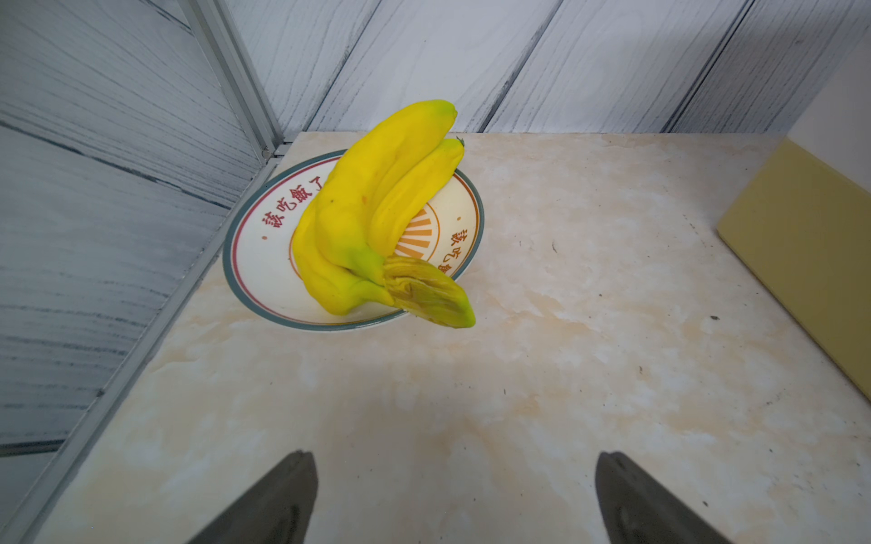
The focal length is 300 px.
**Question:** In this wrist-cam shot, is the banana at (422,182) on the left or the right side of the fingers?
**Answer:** left

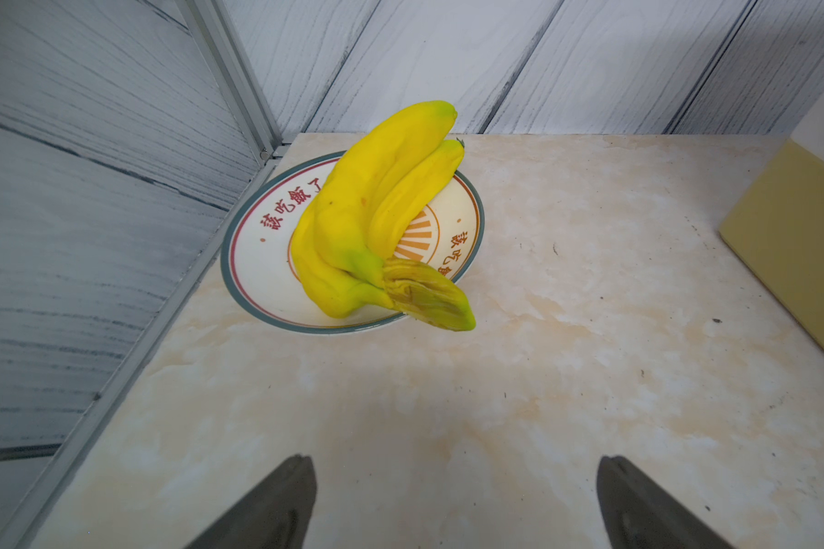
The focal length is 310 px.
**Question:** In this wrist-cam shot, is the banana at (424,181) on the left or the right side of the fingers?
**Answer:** left

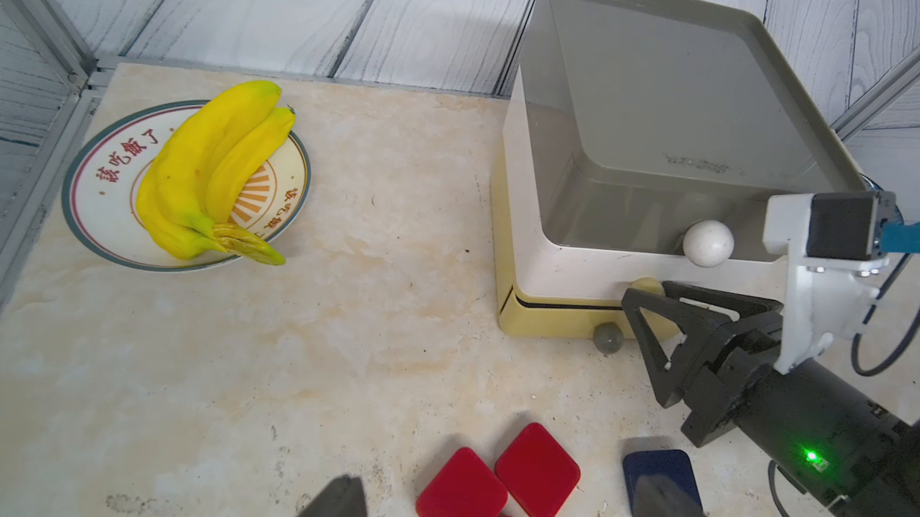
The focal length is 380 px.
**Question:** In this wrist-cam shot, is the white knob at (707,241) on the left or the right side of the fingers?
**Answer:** right

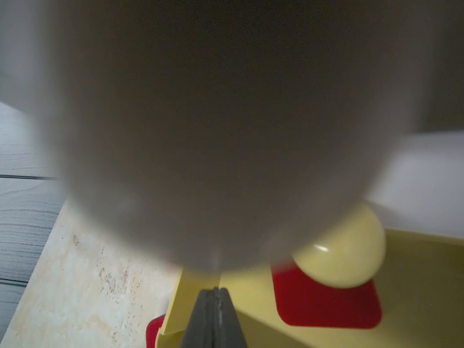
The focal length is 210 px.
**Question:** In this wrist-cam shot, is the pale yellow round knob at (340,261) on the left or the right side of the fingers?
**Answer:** right

